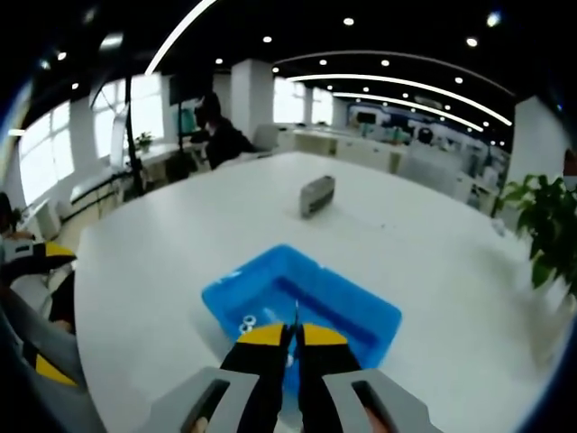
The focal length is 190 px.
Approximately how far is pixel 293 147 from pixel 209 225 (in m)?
2.817

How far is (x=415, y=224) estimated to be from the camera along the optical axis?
0.415 metres

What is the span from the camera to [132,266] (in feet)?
0.837

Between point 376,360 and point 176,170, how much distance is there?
2.655m

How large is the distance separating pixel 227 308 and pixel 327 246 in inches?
7.92

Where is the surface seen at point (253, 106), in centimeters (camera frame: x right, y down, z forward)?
(-70.3, -227.8, 301.8)

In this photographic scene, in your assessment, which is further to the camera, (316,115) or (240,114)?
(316,115)

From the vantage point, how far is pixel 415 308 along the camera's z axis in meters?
0.215

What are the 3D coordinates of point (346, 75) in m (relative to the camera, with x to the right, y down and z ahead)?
(1.208, -3.348, 3.061)

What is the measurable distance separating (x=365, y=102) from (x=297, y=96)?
1.909 m

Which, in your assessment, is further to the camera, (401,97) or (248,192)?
(401,97)

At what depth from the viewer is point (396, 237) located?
36.2cm

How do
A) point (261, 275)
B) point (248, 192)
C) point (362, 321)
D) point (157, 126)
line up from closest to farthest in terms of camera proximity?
point (362, 321), point (261, 275), point (248, 192), point (157, 126)

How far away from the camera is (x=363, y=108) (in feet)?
13.642

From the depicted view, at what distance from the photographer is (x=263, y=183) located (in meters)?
0.594

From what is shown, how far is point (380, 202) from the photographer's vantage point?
1.668 ft

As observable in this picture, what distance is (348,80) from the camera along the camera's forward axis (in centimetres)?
373.9
